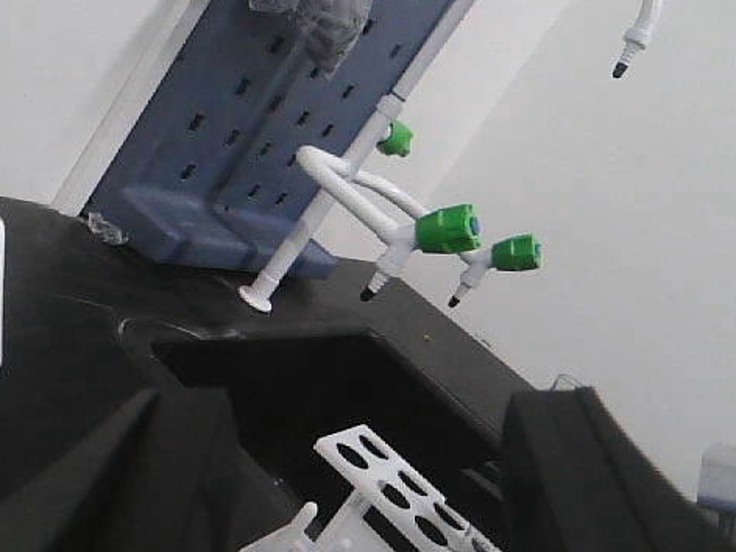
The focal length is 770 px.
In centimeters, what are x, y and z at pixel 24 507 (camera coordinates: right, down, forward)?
(-3.7, 2.5, 8.4)

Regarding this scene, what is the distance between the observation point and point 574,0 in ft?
4.553

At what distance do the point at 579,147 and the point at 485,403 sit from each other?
53.2cm

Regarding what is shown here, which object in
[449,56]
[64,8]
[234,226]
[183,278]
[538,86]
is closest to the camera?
[64,8]

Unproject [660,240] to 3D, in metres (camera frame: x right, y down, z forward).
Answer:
(0.507, -0.061, 1.328)

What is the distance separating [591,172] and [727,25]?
1.062 feet

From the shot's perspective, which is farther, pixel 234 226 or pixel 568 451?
pixel 234 226

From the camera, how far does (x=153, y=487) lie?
9.3cm

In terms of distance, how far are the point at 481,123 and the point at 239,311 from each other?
0.792 metres

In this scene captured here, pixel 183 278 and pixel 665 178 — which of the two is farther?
pixel 665 178

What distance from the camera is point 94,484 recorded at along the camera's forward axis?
3.47 inches

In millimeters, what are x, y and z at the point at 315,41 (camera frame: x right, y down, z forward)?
(-53, -240, 775)

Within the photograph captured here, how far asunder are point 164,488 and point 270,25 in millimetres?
760

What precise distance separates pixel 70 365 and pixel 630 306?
1048 mm

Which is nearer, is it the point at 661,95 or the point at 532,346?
the point at 661,95

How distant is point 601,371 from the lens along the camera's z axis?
4.507 feet

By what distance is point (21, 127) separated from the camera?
67.9cm

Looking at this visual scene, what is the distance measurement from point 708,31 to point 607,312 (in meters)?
0.509

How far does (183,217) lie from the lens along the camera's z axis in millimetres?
814

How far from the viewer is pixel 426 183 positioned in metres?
1.452

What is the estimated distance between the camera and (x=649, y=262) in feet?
4.381

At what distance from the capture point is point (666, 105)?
131.9 cm

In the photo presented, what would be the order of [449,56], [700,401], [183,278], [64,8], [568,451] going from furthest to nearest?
1. [700,401]
2. [449,56]
3. [183,278]
4. [64,8]
5. [568,451]
